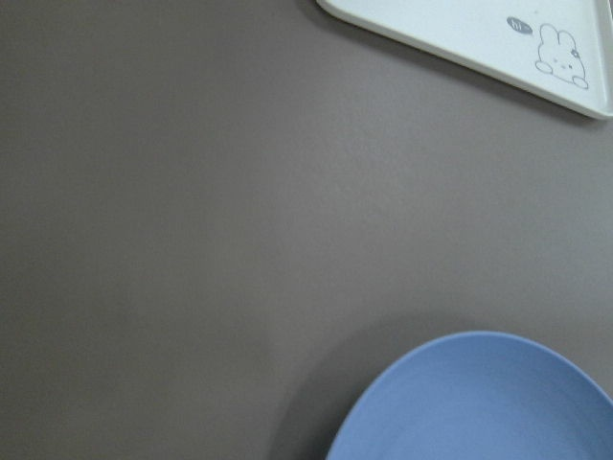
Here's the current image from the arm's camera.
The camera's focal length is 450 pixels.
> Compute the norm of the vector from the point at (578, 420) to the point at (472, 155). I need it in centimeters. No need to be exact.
19 cm.
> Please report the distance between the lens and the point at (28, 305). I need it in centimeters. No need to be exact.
22 cm.
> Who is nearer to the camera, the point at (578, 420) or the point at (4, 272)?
The point at (4, 272).
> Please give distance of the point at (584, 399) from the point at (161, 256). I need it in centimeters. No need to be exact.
27 cm.
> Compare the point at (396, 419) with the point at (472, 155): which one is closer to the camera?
The point at (396, 419).
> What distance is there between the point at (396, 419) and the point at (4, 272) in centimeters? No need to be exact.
22 cm.
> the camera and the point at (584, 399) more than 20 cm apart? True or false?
True.
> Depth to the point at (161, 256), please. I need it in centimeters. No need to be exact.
24 cm.
